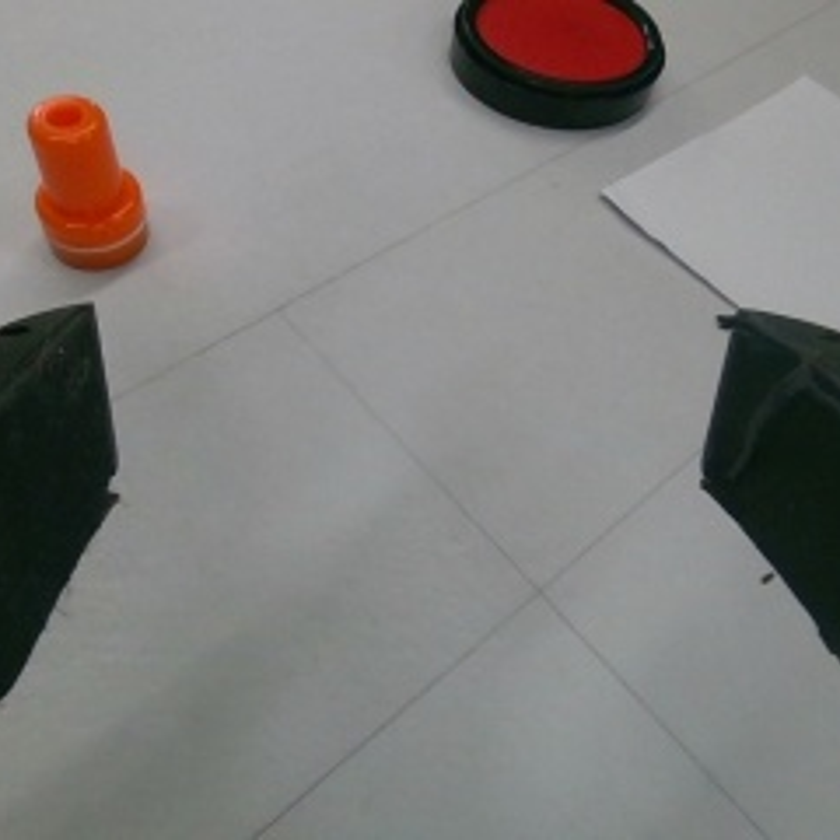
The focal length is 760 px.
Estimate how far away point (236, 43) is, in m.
0.246
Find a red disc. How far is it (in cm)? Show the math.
Position in the image: (568, 40)
Opposite edges: (488, 42), (645, 42)
Apparent size = 645 - 488 = 157 px
Actual size ≈ 5.2 cm
Distance = focal length · actual size / apparent size = 760 · 5.2 / 157 = 25.2 cm
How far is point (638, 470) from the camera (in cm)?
17.3
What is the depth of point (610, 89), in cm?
22.9
